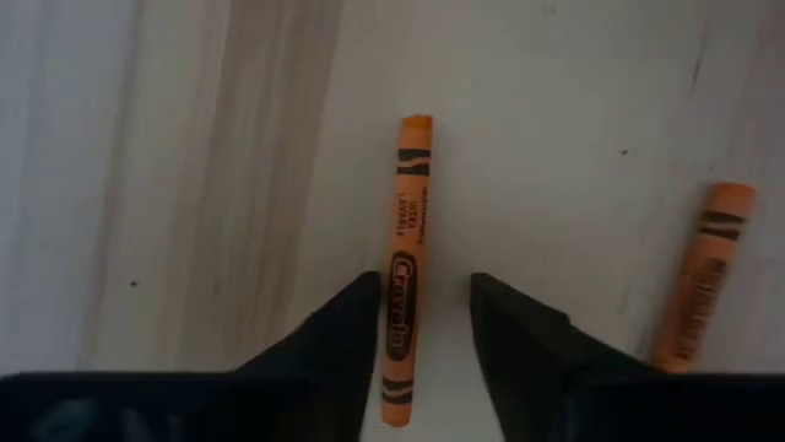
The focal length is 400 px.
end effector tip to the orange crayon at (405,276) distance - 20 millimeters
